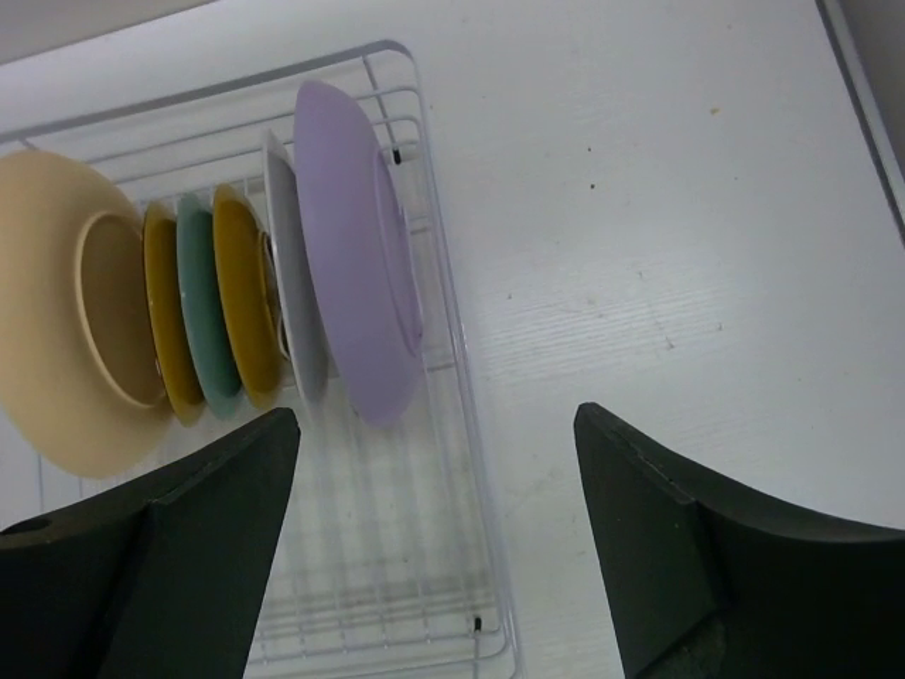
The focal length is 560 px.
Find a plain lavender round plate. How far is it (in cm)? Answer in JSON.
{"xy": [357, 234], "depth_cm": 24.6}
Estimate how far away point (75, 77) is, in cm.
48.8
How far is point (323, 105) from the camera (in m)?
0.26
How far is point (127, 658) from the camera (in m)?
0.07
